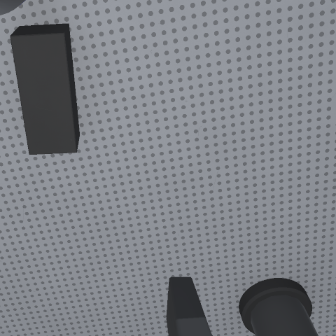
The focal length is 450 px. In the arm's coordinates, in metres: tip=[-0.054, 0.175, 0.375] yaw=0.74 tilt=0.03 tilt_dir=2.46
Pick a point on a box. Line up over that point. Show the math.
Box: at (47, 87)
Where the gripper would land: (102, 39)
Error right in the picture ≈ -0.049 m
Error up in the picture ≈ -0.033 m
Picture right, in the arm's axes = (cos(yaw), sin(yaw)) = (cos(0.74), sin(0.74)) = (0.738, 0.674)
Picture up, in the arm's axes = (-sin(yaw), cos(yaw)) = (-0.674, 0.738)
Move = error right × picture right + error up × picture up = -0.049 × (0.738, 0.674) + (-0.033) × (-0.674, 0.738) = (-0.014, -0.057) m
Target = tip + move = (-0.054, 0.175) + (-0.014, -0.057) = (-0.068, 0.118) m
Length of the move = √((-0.014)² + (-0.057)²) = 0.059 m
Lined up before the move (within 0.02 m)? 0.059 ≥ 0.02, so no
